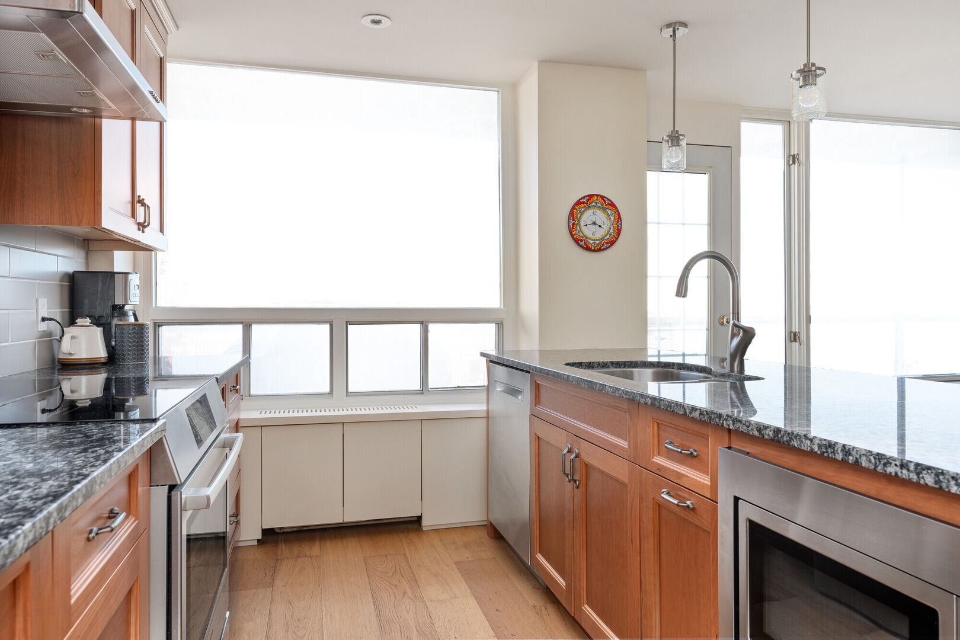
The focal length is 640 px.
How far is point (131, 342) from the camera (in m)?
2.326
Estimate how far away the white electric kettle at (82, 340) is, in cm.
225.6
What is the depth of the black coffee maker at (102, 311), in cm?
251.0
